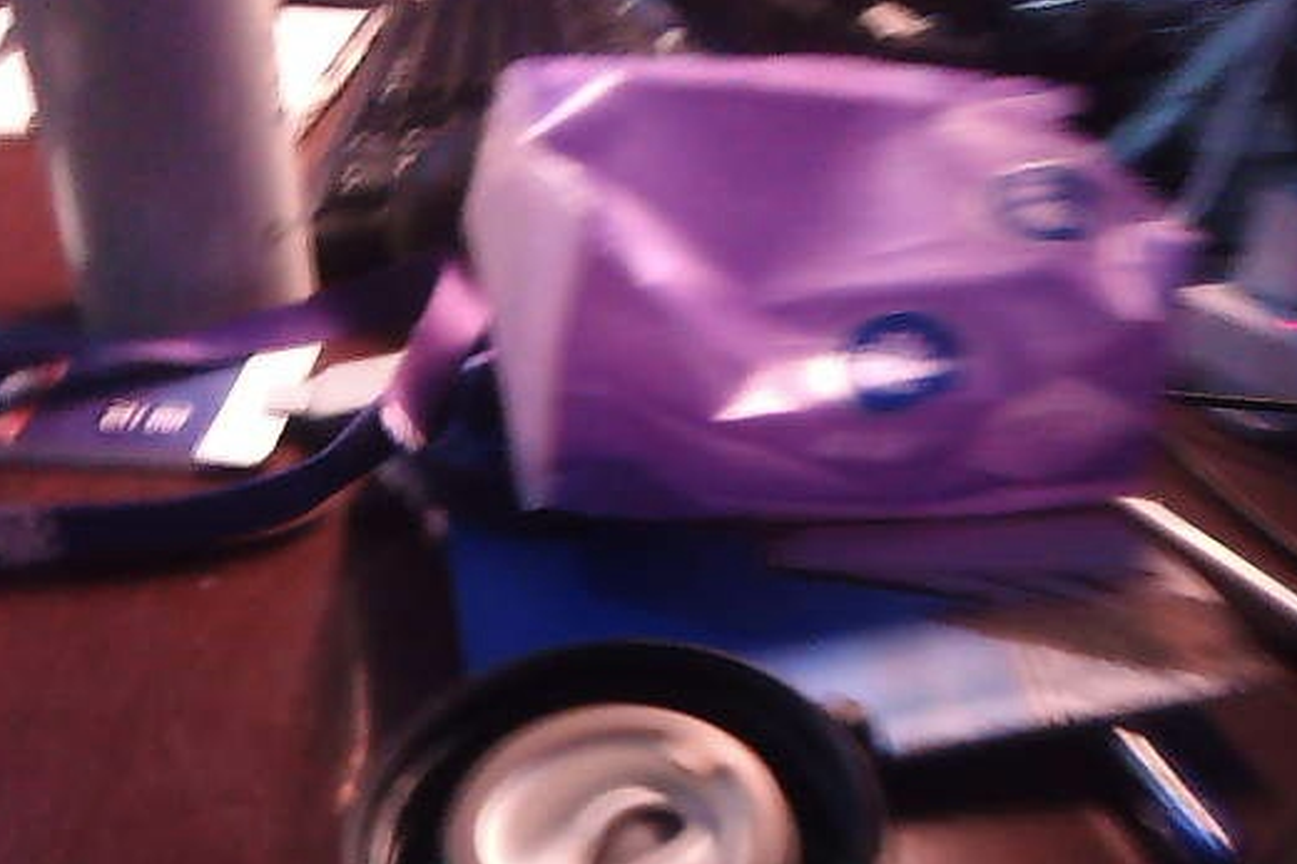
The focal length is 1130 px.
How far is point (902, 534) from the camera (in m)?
0.240
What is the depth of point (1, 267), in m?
0.369
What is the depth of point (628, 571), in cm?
23.4
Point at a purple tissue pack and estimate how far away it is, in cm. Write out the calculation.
Location: (795, 290)
Edge pixels: (486, 288), (1173, 288)
Span in the image = 1173 - 486 = 687 px
True span ≈ 13.9 cm
Distance from the camera = focal length * true span / span in the image = 1130 * 13.9 / 687 = 22.9 cm
